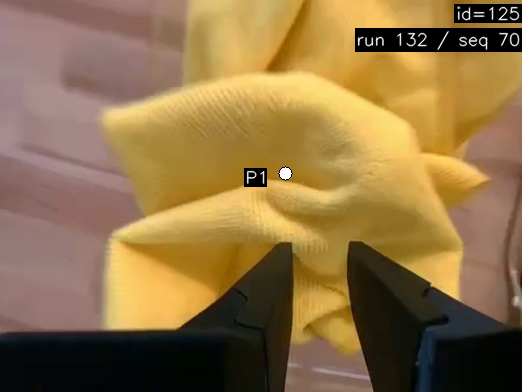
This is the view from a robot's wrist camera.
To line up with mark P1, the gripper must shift left.
